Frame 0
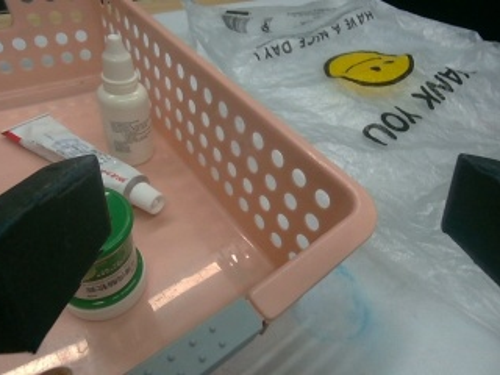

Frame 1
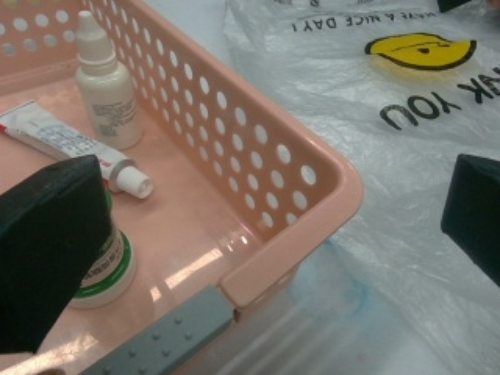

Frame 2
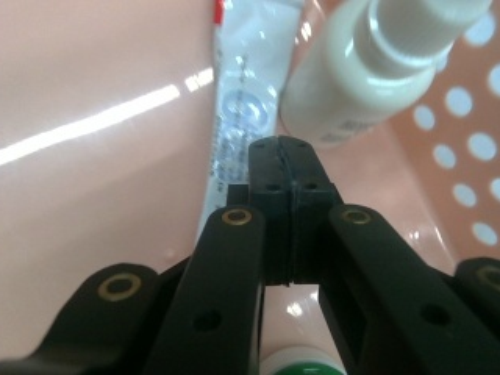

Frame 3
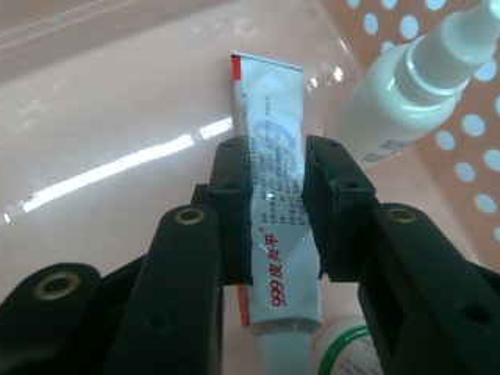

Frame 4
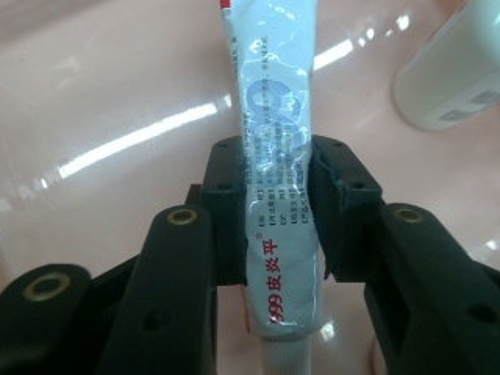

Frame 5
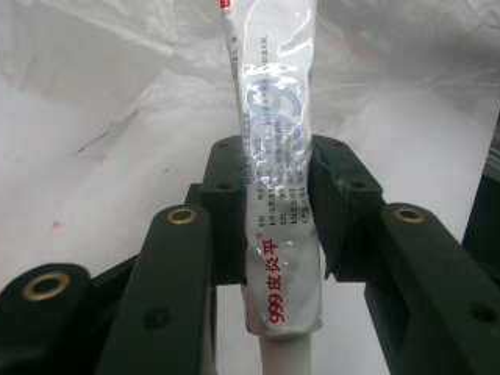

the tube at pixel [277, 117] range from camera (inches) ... 3.8
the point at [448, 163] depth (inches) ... 8.5
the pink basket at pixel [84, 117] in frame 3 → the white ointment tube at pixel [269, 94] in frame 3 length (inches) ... 3.2
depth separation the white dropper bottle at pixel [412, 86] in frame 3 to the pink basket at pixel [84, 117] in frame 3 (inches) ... 2.0
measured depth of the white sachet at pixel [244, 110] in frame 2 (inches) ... 4.5
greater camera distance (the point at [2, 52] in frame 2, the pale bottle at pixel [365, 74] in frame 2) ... point at [2, 52] in frame 2
